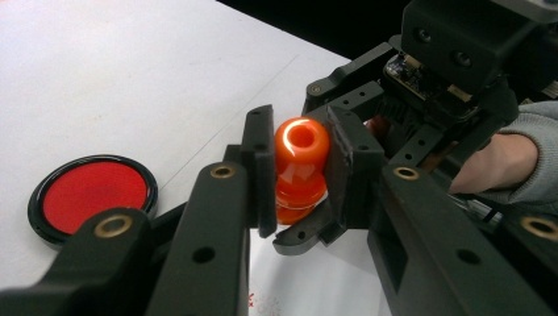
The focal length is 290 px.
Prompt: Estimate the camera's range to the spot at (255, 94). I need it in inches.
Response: 12.6 inches

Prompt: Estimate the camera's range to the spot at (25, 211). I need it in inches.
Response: 6.7 inches

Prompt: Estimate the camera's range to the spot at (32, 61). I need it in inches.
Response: 10.2 inches

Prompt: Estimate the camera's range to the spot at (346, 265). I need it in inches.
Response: 8.0 inches

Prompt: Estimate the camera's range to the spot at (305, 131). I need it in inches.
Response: 3.6 inches

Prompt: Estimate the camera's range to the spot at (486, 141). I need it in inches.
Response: 5.0 inches

